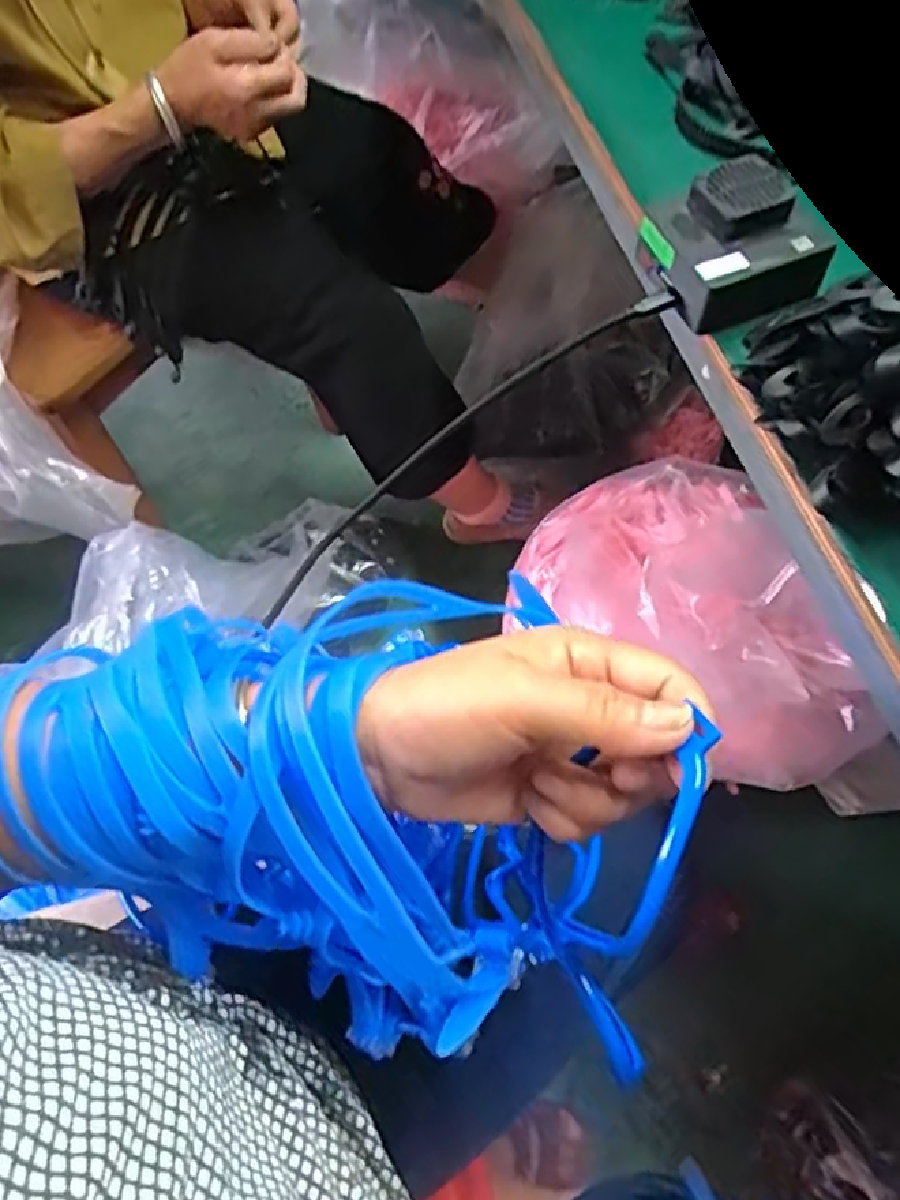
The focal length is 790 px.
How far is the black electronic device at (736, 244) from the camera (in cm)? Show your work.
Endpoints: (692, 330), (825, 226)
True size: about 8.8 cm
Size in pixels = sqrt((825 - 692)^2 + (330 - 226)^2) = 169 px
Distance = focal length * true size / size in pixels = 790 * 8.8 / 169 = 41.1 cm
